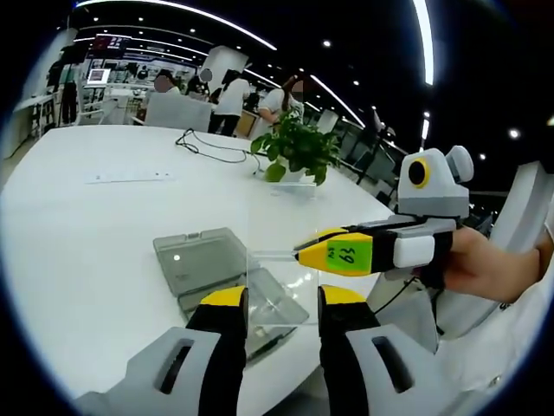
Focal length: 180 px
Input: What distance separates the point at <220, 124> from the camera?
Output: 2.46 metres
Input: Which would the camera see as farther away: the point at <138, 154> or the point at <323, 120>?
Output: The point at <323, 120>
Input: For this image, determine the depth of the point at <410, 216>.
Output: 0.15 metres
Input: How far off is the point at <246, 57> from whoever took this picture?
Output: 4.06 metres
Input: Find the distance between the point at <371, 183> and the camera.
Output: 4.71 metres
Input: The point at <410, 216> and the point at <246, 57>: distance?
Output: 6.09 metres
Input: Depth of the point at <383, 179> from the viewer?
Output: 4.55 metres
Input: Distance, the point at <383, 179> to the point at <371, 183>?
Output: 0.38 metres
